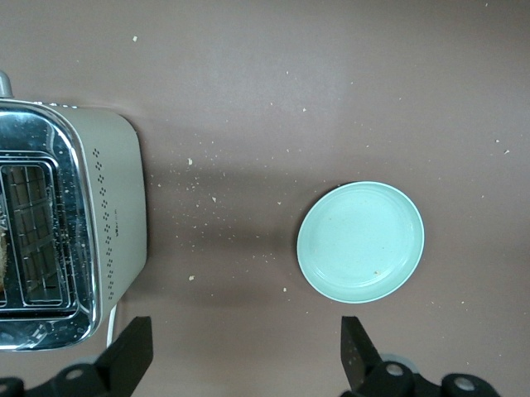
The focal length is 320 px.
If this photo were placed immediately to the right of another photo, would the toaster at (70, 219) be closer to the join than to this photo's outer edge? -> yes
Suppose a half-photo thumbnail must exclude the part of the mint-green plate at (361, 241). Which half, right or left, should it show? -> left
